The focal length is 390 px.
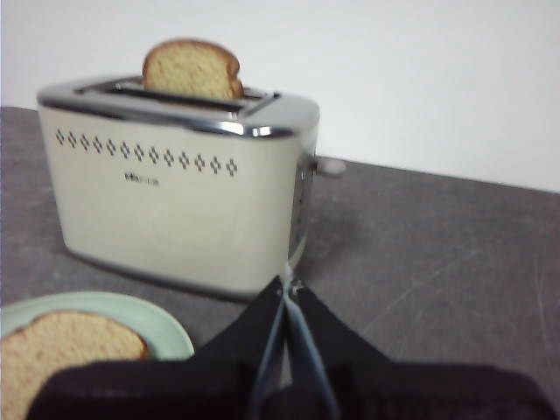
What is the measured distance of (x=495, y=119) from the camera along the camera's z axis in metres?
0.690

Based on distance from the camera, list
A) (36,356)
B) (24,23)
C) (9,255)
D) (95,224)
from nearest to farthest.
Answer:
1. (36,356)
2. (95,224)
3. (9,255)
4. (24,23)

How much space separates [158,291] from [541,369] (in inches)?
13.94

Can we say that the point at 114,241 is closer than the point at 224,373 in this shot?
No

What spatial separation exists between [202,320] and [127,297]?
0.224 ft

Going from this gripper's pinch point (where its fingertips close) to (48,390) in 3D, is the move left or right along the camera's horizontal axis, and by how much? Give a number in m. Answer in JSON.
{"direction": "left", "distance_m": 0.032}

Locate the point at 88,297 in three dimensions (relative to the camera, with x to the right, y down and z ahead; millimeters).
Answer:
(-171, 76, 343)

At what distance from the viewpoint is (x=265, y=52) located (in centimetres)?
73.2

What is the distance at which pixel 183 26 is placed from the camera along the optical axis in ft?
2.448

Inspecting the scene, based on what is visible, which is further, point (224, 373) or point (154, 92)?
point (154, 92)

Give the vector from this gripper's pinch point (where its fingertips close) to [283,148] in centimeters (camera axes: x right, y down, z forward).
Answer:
(-0.2, -7.4, 18.2)

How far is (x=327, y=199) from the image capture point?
62.0 cm

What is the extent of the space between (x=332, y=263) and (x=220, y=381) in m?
0.412

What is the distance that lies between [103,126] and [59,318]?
160 mm

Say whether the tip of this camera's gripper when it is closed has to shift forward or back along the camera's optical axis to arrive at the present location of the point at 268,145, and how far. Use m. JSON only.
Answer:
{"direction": "forward", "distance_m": 0.174}

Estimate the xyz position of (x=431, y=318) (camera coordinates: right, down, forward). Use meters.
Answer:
(0.142, 0.108, 0.390)

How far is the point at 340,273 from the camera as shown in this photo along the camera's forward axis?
44.5 cm

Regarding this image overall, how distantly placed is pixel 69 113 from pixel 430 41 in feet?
1.872

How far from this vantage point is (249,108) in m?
0.343

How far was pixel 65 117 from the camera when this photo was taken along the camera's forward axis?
33.3cm

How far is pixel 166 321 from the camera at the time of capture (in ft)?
1.071

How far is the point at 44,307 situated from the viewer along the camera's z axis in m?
0.332

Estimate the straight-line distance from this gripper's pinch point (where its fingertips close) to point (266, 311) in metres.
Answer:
0.032

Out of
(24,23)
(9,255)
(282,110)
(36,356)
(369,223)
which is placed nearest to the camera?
(36,356)

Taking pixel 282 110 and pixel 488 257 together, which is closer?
pixel 282 110

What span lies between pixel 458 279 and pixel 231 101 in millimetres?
316

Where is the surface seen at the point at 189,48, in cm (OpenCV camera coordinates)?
(-8.7, -14.2, 35.2)
